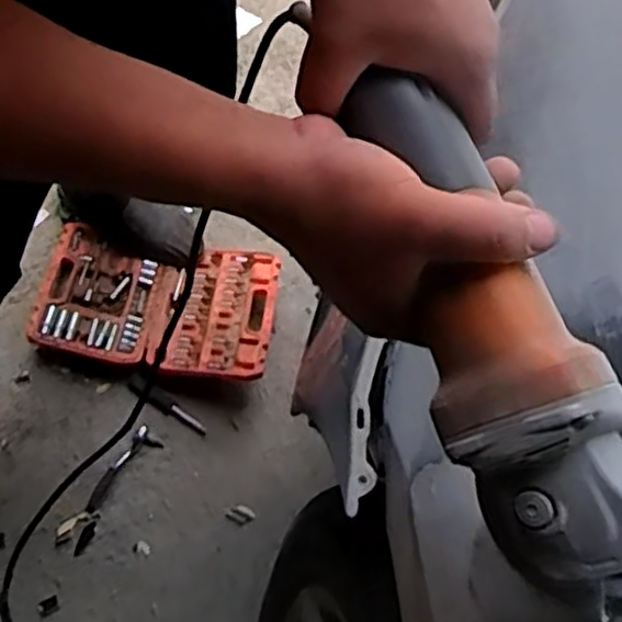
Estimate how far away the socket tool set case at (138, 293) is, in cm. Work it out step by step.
Edge pixels: (37, 290), (274, 326)
True span ~ 40.8 cm
Apparent span = sqrt((274 - 37)**2 + (326 - 290)**2) = 240 px
Focal length ~ 760 px
Distance = focal length * true span / apparent span = 760 * 40.8 / 240 = 129.2 cm
